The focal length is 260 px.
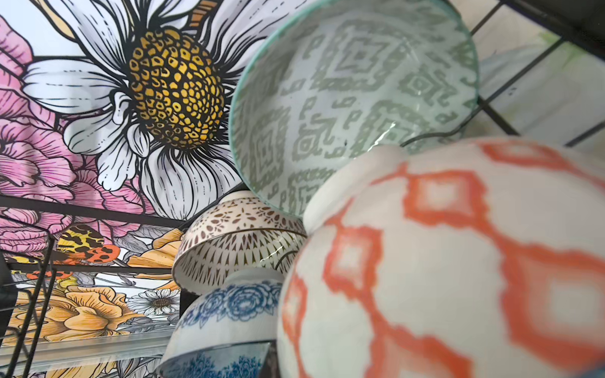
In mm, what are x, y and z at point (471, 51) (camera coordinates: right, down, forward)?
(68, -51, 110)

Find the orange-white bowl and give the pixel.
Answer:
(469, 284)

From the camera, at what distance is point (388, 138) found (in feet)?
0.56

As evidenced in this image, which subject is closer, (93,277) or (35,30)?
(35,30)

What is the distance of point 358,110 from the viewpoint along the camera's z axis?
0.568 ft

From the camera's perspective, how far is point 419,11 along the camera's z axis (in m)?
0.10

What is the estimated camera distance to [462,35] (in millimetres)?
106

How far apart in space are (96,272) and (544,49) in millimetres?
529

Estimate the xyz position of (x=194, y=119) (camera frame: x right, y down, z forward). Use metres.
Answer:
(-0.104, -0.060, 0.246)

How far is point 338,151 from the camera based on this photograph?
18.6 cm

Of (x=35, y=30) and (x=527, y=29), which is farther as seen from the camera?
(x=35, y=30)

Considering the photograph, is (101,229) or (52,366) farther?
(52,366)

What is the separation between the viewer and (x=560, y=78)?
0.12m

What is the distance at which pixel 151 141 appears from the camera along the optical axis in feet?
0.82

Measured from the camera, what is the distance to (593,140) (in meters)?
0.11

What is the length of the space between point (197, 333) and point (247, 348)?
0.09m

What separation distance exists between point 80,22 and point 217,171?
15.8cm

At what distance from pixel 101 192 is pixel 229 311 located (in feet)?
0.79
